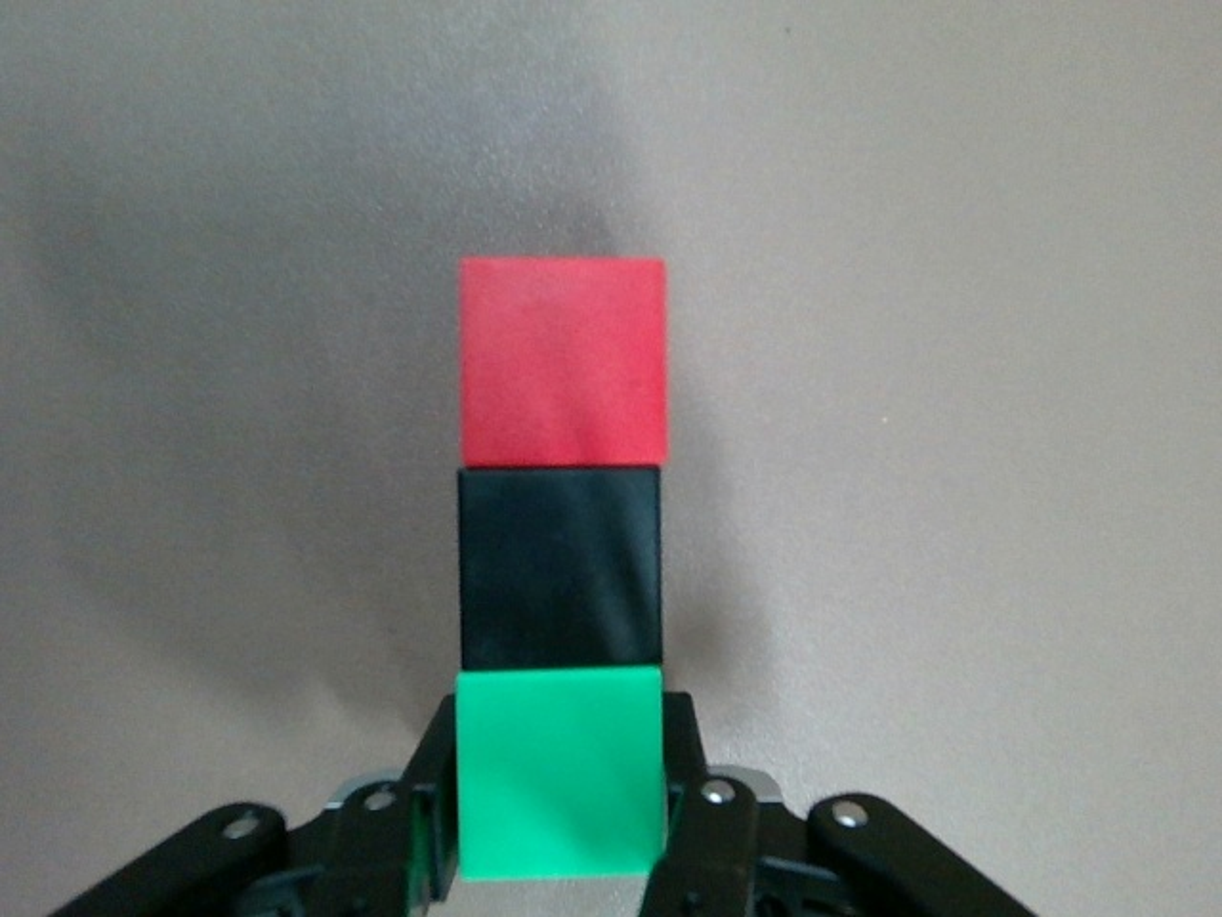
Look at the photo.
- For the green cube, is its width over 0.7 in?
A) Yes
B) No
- A
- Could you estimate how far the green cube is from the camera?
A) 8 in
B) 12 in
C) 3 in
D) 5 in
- D
